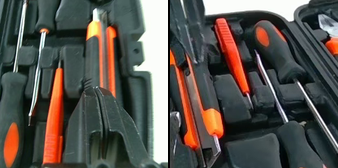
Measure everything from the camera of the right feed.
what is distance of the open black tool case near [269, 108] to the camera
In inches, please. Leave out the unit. 9.5
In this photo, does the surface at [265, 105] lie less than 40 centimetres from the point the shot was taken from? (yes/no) Yes.
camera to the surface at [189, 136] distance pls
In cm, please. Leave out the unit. 21.5
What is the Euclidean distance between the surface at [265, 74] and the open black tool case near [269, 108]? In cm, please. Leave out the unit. 4.0
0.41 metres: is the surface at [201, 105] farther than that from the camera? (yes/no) No.
